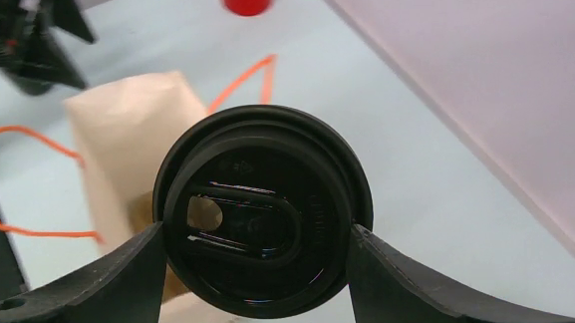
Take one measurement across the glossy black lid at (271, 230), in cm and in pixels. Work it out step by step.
True span ≈ 8.5 cm
Edges: (229, 110), (300, 312)
Span in pixels = √((300 − 229)² + (312 − 110)²) = 214 px
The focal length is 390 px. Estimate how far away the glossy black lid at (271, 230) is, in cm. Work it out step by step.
Distance from the camera = focal length × true span / span in pixels = 390 × 8.5 / 214 = 15.5 cm
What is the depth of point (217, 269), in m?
0.15
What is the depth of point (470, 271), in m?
0.57
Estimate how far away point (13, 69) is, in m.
0.43
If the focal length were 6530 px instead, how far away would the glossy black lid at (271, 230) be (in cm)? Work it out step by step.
Distance from the camera = focal length × true span / span in pixels = 6530 × 8.5 / 214 = 259.4 cm
